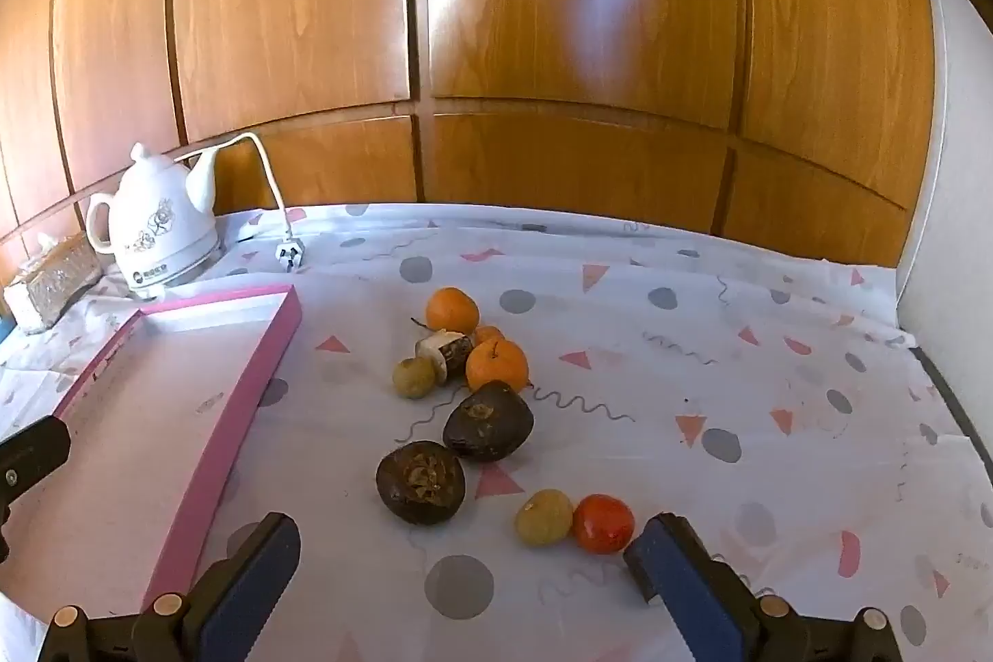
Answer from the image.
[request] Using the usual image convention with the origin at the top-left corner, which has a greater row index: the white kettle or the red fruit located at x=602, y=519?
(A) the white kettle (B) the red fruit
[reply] (B) the red fruit
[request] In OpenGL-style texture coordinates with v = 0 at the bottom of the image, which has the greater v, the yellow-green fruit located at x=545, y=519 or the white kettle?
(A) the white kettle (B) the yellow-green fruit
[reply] (A) the white kettle
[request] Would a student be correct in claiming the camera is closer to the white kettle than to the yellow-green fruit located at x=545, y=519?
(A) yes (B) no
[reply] (B) no
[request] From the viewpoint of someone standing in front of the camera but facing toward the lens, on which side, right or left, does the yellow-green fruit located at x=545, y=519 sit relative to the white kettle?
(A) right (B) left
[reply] (B) left
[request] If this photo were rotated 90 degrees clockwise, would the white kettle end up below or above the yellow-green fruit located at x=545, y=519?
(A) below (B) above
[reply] (B) above
